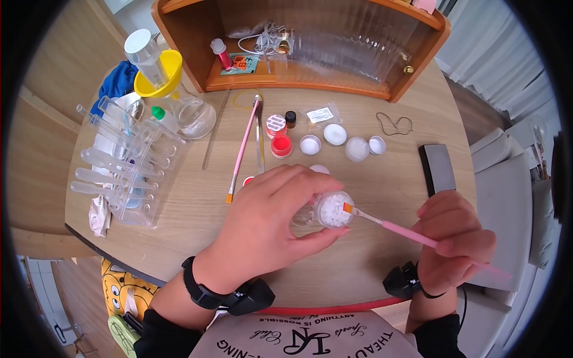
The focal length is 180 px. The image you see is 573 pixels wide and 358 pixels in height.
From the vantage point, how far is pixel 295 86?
280mm

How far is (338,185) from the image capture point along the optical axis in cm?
15.1

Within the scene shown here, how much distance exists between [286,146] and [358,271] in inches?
8.07

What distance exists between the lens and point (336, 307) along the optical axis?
8.41 inches

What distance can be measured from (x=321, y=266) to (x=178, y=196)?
236 mm

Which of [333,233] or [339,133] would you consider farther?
[339,133]

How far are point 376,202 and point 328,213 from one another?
0.431 feet

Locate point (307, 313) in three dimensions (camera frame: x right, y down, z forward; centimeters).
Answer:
(3.2, 19.6, 21.3)

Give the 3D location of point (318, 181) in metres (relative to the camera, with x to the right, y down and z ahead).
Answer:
(0.025, 0.002, 0.138)

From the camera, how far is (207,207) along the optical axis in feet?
0.810

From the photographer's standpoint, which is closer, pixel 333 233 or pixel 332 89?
pixel 333 233

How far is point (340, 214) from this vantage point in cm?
15.2

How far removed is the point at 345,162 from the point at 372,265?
6.23 inches

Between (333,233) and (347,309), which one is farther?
(347,309)

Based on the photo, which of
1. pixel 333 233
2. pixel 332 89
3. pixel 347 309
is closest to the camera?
pixel 333 233

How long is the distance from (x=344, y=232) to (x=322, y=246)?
0.023 metres

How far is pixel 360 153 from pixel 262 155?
14.0 cm

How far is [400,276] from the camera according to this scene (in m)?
0.174

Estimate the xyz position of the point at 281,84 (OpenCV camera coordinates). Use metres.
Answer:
(-0.007, -0.155, 0.276)

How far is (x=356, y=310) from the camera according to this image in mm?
208

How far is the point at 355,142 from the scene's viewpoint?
0.249 meters

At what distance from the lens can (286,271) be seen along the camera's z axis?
9.01 inches

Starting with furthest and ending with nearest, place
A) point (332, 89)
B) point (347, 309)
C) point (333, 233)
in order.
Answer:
point (332, 89)
point (347, 309)
point (333, 233)
